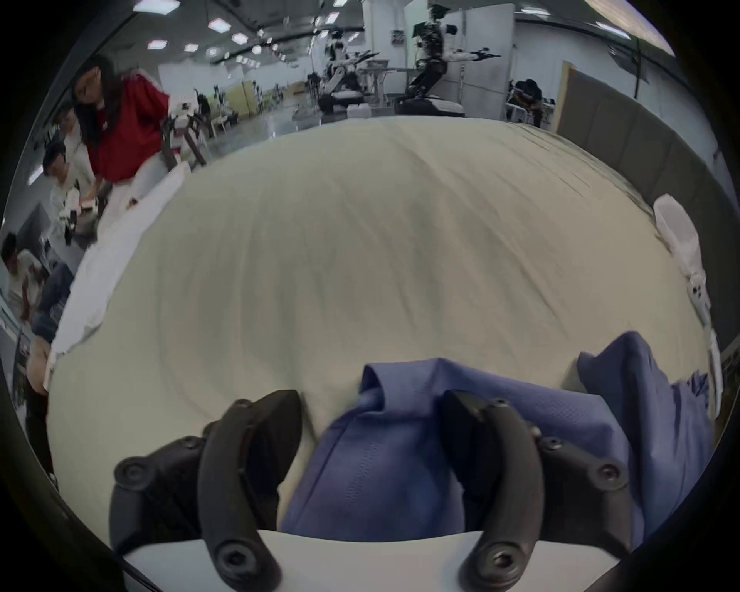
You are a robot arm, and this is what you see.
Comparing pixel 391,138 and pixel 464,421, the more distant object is pixel 391,138.
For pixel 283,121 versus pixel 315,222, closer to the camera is pixel 315,222.
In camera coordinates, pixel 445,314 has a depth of 121 mm.
